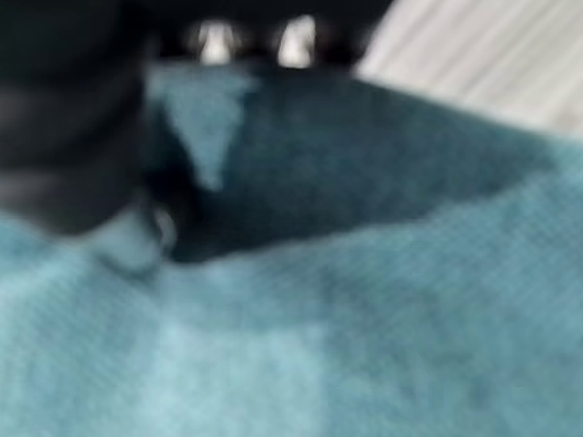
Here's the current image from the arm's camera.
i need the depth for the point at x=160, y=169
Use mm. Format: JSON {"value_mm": 88}
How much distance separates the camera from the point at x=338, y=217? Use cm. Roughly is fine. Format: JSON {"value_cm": 9}
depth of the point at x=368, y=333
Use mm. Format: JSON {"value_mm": 78}
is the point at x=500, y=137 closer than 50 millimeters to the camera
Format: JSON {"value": false}
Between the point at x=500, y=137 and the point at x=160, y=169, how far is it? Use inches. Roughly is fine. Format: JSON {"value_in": 3}
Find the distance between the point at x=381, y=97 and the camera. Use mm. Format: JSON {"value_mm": 91}
